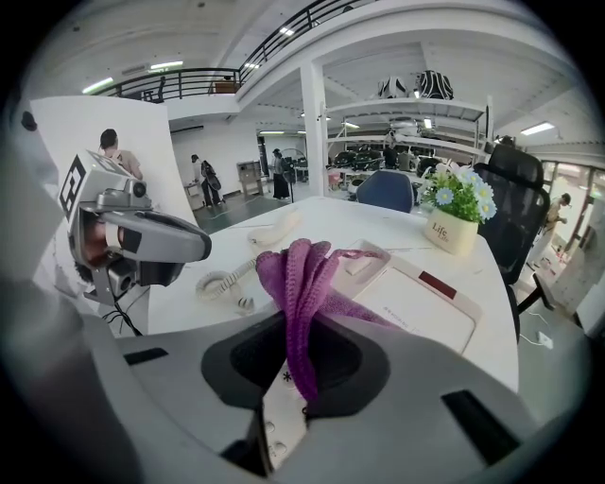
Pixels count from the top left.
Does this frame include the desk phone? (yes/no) yes
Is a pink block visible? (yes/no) no
